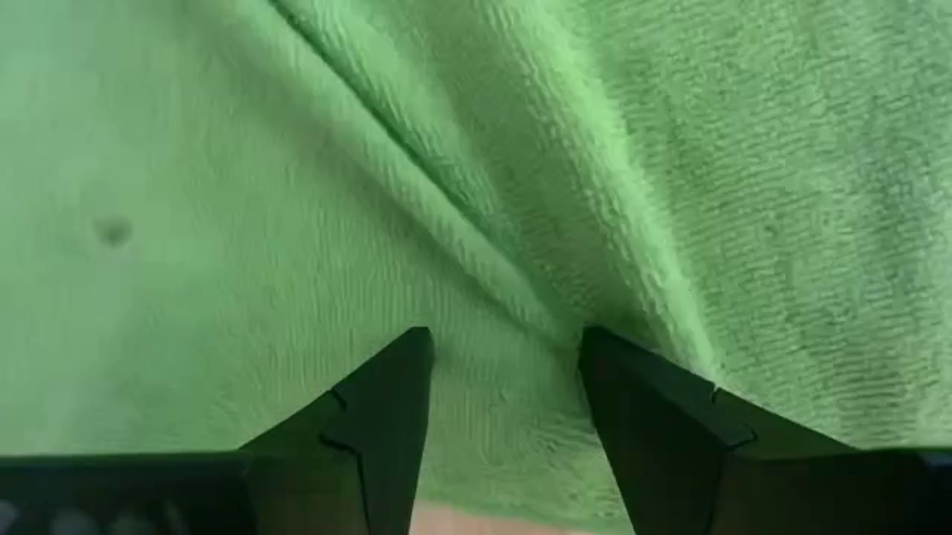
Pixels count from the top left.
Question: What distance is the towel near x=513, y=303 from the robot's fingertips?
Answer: 0.014 m.

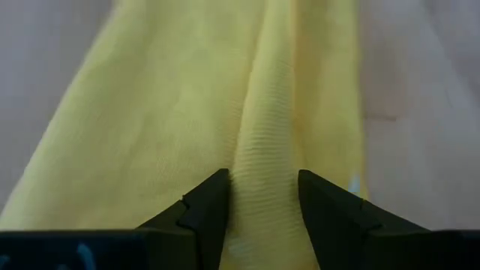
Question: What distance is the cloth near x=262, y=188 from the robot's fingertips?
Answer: 0.005 m.

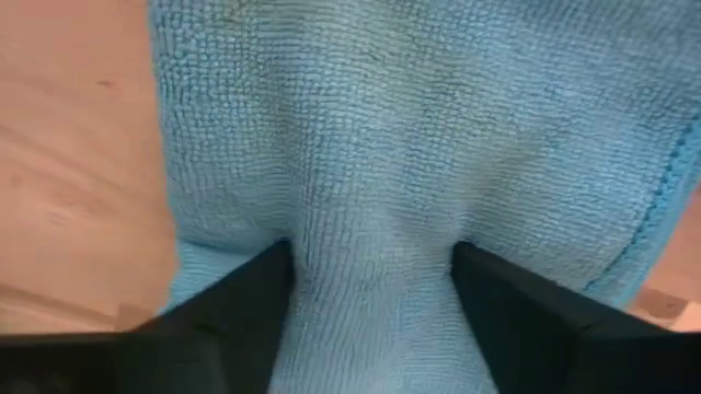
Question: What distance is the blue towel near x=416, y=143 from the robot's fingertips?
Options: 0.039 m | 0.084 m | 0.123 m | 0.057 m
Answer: 0.039 m

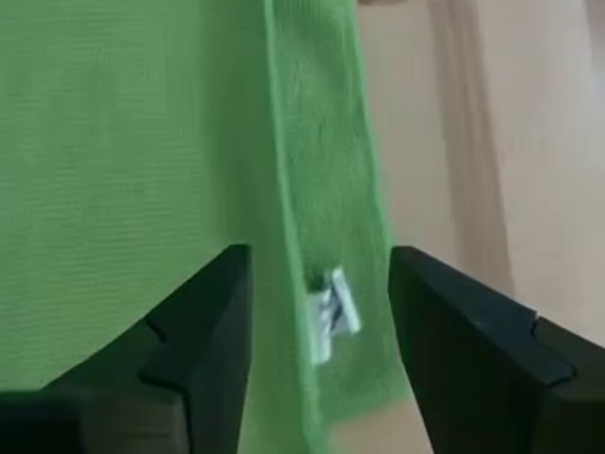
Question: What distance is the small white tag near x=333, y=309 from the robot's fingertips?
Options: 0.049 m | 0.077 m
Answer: 0.077 m

